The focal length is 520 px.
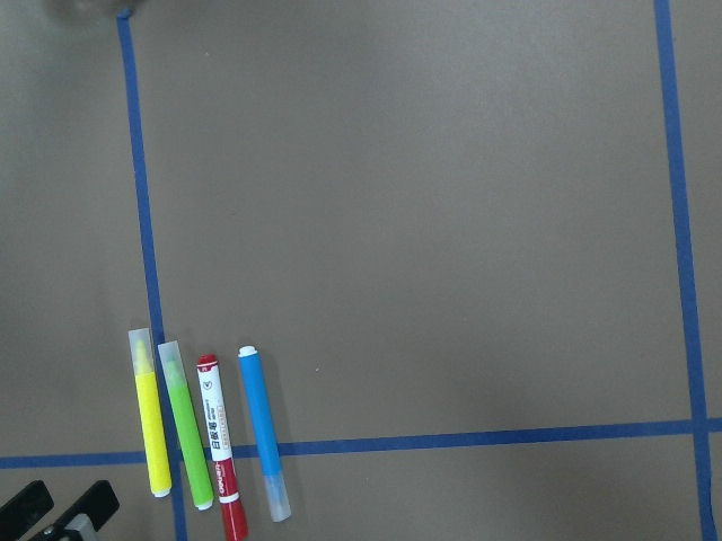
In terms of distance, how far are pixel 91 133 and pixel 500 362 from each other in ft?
1.215

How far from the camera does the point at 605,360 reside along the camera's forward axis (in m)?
0.371

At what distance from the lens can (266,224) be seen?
0.405 meters

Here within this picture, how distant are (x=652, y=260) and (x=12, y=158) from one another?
1.670 feet

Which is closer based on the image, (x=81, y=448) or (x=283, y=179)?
(x=283, y=179)

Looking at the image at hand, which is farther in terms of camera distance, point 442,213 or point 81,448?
point 81,448

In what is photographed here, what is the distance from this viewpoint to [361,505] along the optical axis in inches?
15.64

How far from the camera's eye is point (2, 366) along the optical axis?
43.9 cm

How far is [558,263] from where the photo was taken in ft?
1.229

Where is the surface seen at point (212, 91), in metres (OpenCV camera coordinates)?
(-0.117, -0.139, 0.409)

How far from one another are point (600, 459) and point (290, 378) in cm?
23.5

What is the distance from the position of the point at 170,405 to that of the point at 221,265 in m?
0.121

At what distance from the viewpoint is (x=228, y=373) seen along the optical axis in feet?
1.350

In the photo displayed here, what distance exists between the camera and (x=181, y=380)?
1.346 ft

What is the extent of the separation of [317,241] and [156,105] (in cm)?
17.1

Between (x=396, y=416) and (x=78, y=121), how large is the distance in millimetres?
349

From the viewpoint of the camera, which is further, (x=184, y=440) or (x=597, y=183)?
(x=184, y=440)

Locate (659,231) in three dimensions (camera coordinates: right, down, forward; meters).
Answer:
(0.209, -0.026, 0.365)

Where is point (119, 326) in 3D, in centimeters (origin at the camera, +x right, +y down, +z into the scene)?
(-19.7, 4.7, 42.4)

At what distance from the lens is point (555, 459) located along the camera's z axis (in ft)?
1.237

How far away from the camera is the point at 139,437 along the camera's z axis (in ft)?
1.389
